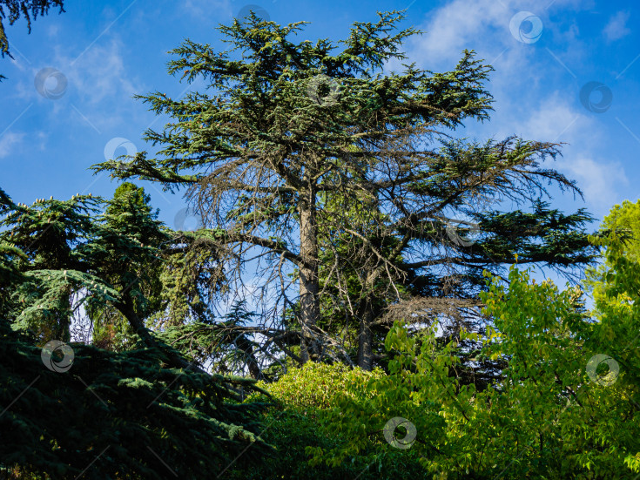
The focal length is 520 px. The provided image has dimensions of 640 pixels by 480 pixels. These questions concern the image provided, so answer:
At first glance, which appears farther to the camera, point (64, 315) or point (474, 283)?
point (474, 283)

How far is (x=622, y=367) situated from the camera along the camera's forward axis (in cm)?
551

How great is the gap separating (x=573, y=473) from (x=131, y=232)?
1049 centimetres

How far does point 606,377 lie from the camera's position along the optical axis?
563 centimetres

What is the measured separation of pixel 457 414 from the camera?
6.02 m

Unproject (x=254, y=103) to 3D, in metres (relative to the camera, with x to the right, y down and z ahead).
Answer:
(-1.64, -3.42, 12.88)

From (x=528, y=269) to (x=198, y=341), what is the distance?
9092 millimetres

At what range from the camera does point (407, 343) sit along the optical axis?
5.46 m

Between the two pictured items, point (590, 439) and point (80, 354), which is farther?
point (590, 439)

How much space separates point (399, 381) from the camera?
5.64m

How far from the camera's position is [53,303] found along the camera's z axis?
8.89 m

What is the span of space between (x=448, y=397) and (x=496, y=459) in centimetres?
79

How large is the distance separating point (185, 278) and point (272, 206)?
3.28 m

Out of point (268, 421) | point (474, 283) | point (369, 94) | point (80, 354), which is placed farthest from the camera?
point (474, 283)

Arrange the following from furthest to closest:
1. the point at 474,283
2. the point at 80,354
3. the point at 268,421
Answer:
the point at 474,283, the point at 268,421, the point at 80,354

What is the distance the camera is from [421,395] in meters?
5.77

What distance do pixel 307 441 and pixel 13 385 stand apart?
15.4 feet

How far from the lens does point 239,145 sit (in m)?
14.5

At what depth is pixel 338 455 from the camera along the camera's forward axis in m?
6.92

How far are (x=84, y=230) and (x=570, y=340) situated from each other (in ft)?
29.2

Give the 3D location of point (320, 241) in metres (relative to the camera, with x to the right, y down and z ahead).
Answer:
(0.00, 0.06, 17.39)

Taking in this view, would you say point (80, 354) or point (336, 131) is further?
point (336, 131)

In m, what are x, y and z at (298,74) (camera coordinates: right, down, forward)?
(-0.59, -4.49, 13.99)
